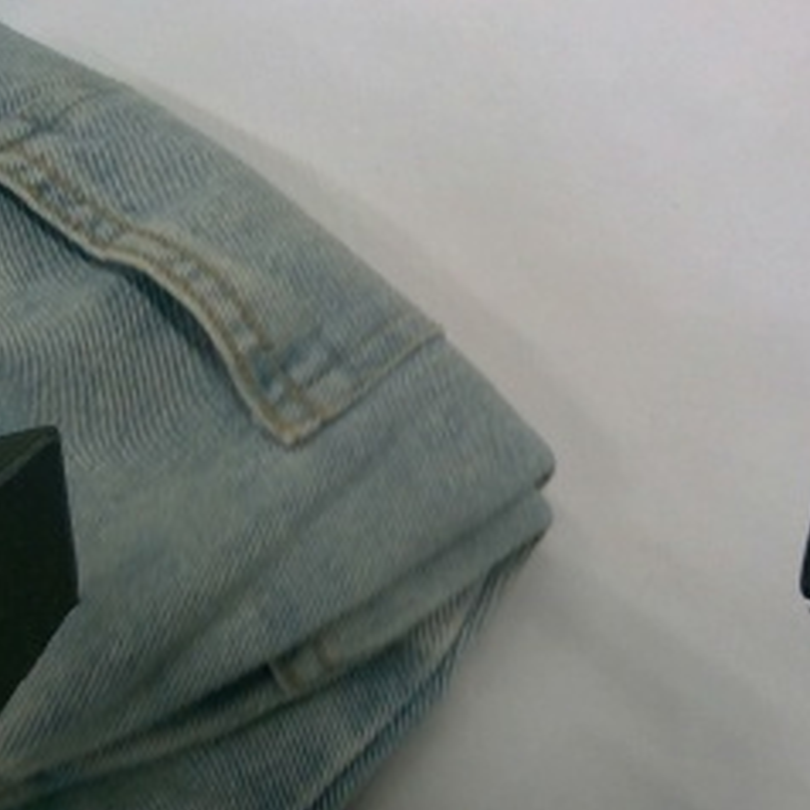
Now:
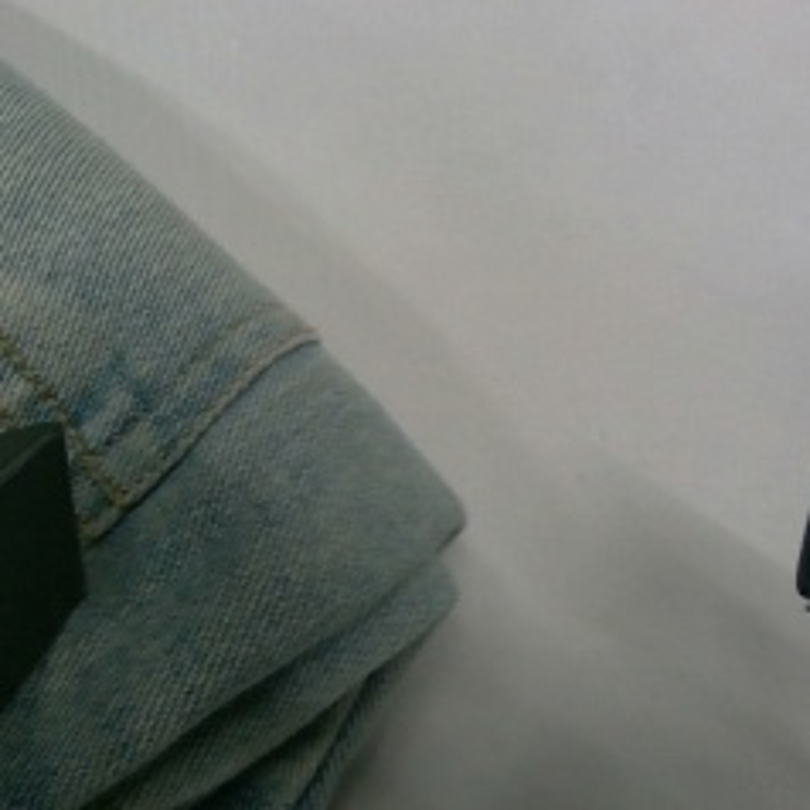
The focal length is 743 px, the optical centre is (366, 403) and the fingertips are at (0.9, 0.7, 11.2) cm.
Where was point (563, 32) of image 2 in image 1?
[610, 118]
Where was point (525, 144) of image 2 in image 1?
[584, 202]
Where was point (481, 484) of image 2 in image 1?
[564, 454]
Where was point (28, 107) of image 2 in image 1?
[240, 167]
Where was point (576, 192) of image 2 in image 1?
[626, 238]
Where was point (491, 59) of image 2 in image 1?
[555, 138]
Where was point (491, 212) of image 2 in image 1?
[561, 253]
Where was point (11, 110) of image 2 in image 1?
[230, 169]
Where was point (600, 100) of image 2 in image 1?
[641, 169]
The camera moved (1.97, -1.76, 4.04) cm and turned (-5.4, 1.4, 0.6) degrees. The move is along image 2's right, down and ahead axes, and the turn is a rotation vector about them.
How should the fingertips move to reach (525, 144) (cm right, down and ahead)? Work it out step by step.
Match in image 1: (584, 202)
Lens distortion: small
With the camera's turn undone = (584, 202) rotated by (5.4, -1.4, -0.6) degrees = (568, 124)
Shift in x = 568 − 525 = 43 px
Pixels from centre = 568 − 366 = 202 px
Depth = (focal length × move right − pixels from centre × move ahead) ÷ shift = (743 × 1.97 − 202 × 4.04) ÷ 43 = (1463.71 − 816.08) ÷ 43 = 647.63 ÷ 43 = 15.1 cm
Right of the camera = (x − centre x) × depth ÷ focal length = (525 − 366) × 15.1 ÷ 743 = 3.2 cm
Down from the camera = (y − centre y) × depth ÷ focal length = (144 − 403) × 15.1 ÷ 743 = -5.3 cm
Offset = (right, down, depth) − fingertips = (3.2, -5.3, 15.1) − (0.9, 0.7, 11.2) = (2.3, -6.0, 3.9) cm
Between the fingers? no
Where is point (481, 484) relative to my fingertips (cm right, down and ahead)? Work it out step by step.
Match in image 1: (564, 454)
Lens distortion: small
With the camera's turn undone = (564, 454) rotated by (5.4, -1.4, -0.6) degrees = (544, 382)
Shift in y = 382 − 484 = -102 px
Pixels from centre = 382 − 403 = -21 px
Depth = (focal length × move down − pixels from centre × move ahead) ÷ shift = (743 × (-1.76) − (-21) × 4.04) ÷ (-102) = (-1307.68 − (-84.84)) ÷ (-102) = -1222.84 ÷ (-102) = 12.0 cm
Right of the camera = (x − centre x) × depth ÷ focal length = (481 − 366) × 12.0 ÷ 743 = 1.9 cm
Down from the camera = (y − centre y) × depth ÷ focal length = (484 − 403) × 12.0 ÷ 743 = 1.3 cm
Offset = (right, down, depth) − fingertips = (1.9, 1.3, 12.0) − (0.9, 0.7, 11.2) = (1.0, 0.6, 0.8) cm
Between the fingers? maybe
